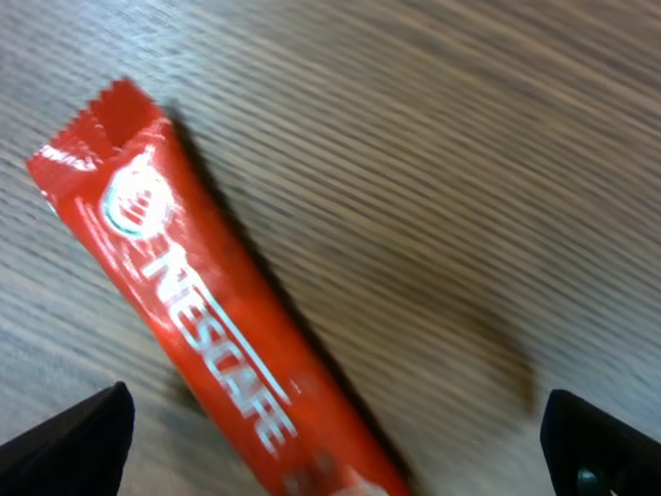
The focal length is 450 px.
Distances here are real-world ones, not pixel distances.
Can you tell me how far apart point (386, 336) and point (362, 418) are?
2.1cm

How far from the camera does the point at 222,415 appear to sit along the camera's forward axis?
9.5 cm

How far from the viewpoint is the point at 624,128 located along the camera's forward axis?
0.09 meters

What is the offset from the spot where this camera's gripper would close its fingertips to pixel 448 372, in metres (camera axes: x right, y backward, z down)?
(0.026, -0.006, -0.006)

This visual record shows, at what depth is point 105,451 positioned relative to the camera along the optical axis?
8.5 cm

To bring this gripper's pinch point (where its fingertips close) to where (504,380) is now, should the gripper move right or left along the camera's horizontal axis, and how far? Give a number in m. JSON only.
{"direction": "right", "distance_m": 0.038}

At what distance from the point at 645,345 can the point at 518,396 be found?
3.0cm

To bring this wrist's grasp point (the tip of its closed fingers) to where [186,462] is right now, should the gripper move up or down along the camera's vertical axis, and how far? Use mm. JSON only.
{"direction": "down", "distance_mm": 18}

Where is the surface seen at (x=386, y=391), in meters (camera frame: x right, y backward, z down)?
(0.013, -0.103, 0.033)

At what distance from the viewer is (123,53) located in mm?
97

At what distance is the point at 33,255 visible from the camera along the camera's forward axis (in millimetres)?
105

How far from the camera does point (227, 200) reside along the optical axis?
0.327 feet

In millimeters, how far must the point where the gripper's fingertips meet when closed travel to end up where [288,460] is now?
15

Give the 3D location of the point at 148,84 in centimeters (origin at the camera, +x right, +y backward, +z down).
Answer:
(-4.0, -9.7, -3.6)

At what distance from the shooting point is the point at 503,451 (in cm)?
10.3

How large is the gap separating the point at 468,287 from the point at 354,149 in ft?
0.13

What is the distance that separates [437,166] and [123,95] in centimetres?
6.7

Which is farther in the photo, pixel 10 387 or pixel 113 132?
pixel 10 387

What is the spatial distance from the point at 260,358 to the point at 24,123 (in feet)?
0.25

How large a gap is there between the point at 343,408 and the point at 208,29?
8.6 centimetres

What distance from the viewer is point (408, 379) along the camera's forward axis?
0.336ft

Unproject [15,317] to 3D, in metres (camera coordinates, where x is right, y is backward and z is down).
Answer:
(-0.076, -0.108, 0.017)

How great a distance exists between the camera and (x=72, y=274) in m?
0.10
